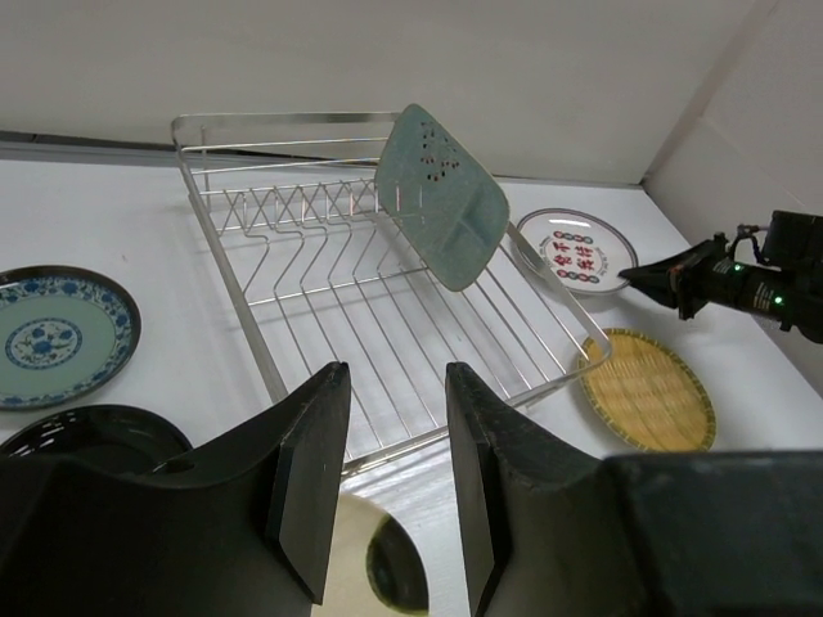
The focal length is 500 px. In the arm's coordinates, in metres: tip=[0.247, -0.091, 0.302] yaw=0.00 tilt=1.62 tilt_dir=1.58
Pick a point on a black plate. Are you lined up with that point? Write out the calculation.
Black plate: pixel (77, 437)
Spot straight below the gripper: (291, 600)
Offset right in the image ≈ -0.177 m
Offset up in the image ≈ 0.095 m
Image right, in the arm's axes = (cos(yaw), sin(yaw)) = (cos(0.00), sin(0.00)) = (1.000, 0.000)
Image up, in the arm's axes = (-sin(yaw), cos(yaw)) = (0.000, 1.000)
Move = offset right · image right + offset up · image up = -0.177 · (1.000, 0.000) + 0.095 · (0.000, 1.000) = (-0.177, 0.095) m
New position = tip + move = (0.247, -0.091) + (-0.177, 0.095) = (0.070, 0.004) m
Distance to move = √((-0.177)² + 0.095²) = 0.201 m
Lined up (within 0.02 m)? 0.201 ≥ 0.02, so no
